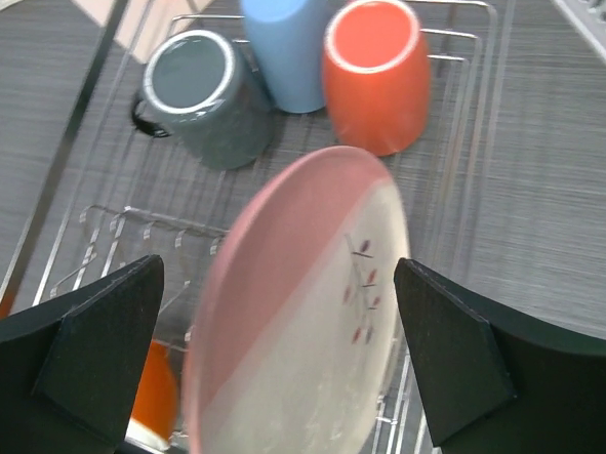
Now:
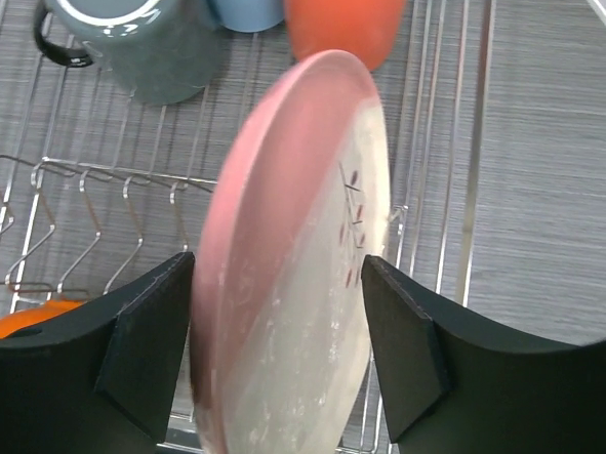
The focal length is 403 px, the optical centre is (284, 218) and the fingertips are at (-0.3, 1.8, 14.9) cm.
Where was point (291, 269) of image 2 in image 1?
[287, 319]
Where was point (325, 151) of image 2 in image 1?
[329, 224]
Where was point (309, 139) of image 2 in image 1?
[312, 215]
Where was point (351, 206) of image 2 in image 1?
[360, 271]
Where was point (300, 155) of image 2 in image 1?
[303, 227]
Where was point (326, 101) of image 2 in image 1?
[330, 185]
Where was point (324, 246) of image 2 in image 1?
[326, 304]
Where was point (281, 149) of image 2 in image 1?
[278, 221]
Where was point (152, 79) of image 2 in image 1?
[214, 150]
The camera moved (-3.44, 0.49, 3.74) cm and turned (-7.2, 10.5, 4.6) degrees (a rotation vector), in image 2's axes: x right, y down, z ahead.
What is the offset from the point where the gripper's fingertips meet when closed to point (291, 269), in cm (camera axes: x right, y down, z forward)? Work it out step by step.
Match in image 1: (287, 319)
Lens distortion: small
With the camera's turn undone = (287, 319) rotated by (7.2, -10.5, -4.6) degrees = (219, 270)
Disparity in x = 219 − 291 = -72 px
Pixels from centre = 219 − 284 = -65 px
Depth = (focal length × move right − pixels from centre × move ahead) / disparity = (403 × (-3.44) − (-65) × 3.74) / (-72) = (-1386.32 − (-243.1)) / (-72) = -1143.22 / (-72) = 15.9 cm
Right of the camera = (x − centre x) × depth / focal length = (291 − 284) × 15.9 / 403 = 0.3 cm
Down from the camera = (y − centre y) × depth / focal length = (269 − 218) × 15.9 / 403 = 2.0 cm
Offset = (right, down, depth) − fingertips = (0.3, 2.0, 15.9) − (-0.3, 1.8, 14.9) = (0.6, 0.2, 1.0) cm
Between the fingers? yes
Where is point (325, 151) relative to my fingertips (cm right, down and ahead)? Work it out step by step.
Match in image 1: (329, 224)
Lens distortion: small
With the camera's turn undone = (329, 224) rotated by (7.2, -10.5, -4.6) degrees = (253, 172)
Disparity in x = 253 − 325 = -72 px
Pixels from centre = 253 − 284 = -31 px
Depth = (focal length × move right − pixels from centre × move ahead) / disparity = (403 × (-3.44) − (-31) × 3.74) / (-72) = (-1386.32 − (-115.94)) / (-72) = -1270.38 / (-72) = 17.6 cm
Right of the camera = (x − centre x) × depth / focal length = (325 − 284) × 17.6 / 403 = 1.8 cm
Down from the camera = (y − centre y) × depth / focal length = (151 − 218) × 17.6 / 403 = -2.9 cm
Offset = (right, down, depth) − fingertips = (1.8, -2.9, 17.6) − (-0.3, 1.8, 14.9) = (2.1, -4.7, 2.7) cm
Between the fingers? no
